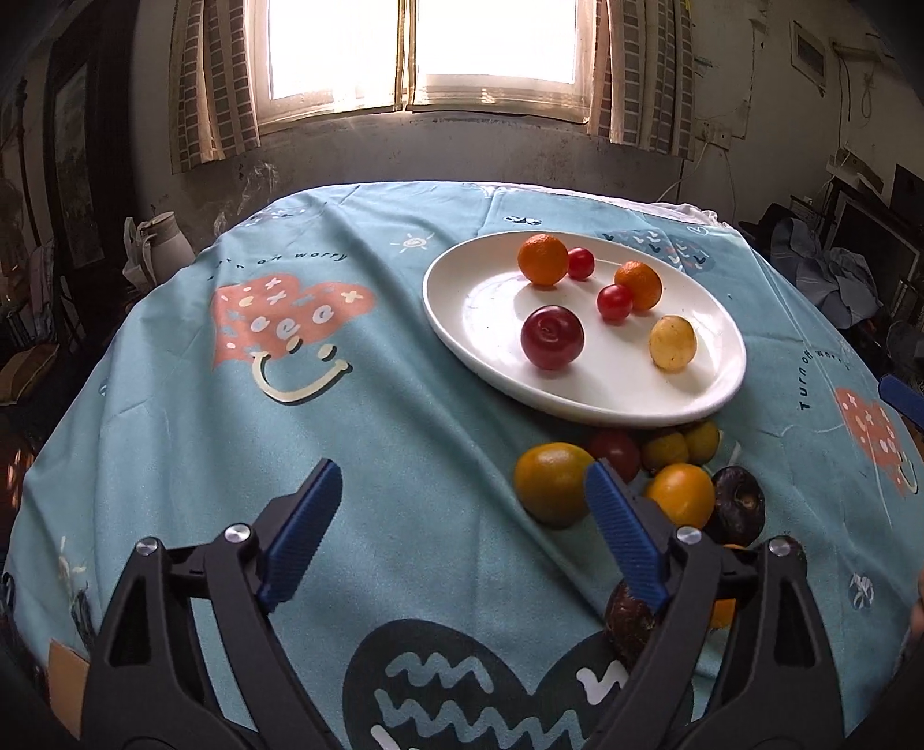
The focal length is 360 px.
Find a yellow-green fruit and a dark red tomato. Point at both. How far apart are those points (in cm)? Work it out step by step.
Yellow-green fruit: pixel (704, 436), depth ~ 16.7 cm
Dark red tomato: pixel (553, 332), depth ~ 20.4 cm
Difference in the image plane ~ 10.5 cm
Depth difference = 20.4 - 16.7 = 3.7 cm
Total distance = sqrt(difference in the image plane**2 + depth difference**2) = sqrt(10.5**2 + 3.7**2) = 11.1 cm
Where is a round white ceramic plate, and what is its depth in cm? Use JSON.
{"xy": [479, 300], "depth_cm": 28.3}
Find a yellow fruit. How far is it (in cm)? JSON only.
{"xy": [550, 472], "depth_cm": 14.4}
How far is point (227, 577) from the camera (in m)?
0.05
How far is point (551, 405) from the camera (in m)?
0.17
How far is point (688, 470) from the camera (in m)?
0.14
